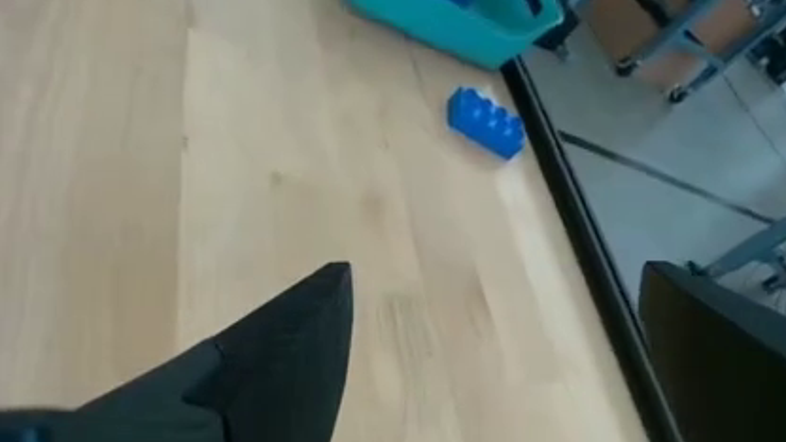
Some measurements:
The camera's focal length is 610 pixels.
Tool tip moves 30 cm along its heading. Still short of the blue block seen at (486, 123) afterwards? Return a boolean.
Answer: true
Along the approach direction, how far is the teal bin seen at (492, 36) past the fingertips (cm)?
Answer: 43.6 cm
